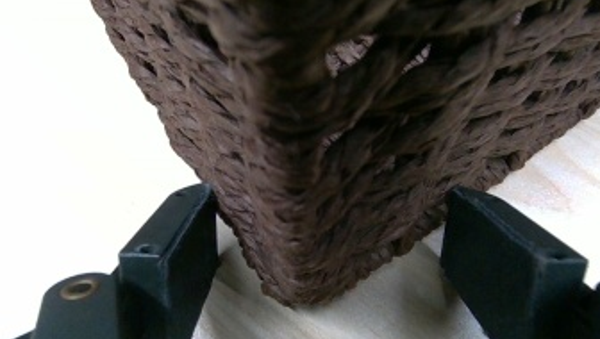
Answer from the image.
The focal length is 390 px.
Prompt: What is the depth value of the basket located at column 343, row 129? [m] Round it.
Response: 0.04 m.

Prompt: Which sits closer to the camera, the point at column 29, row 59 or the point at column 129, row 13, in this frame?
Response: The point at column 129, row 13.

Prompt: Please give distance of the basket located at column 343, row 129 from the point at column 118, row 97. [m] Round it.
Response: 0.11 m.

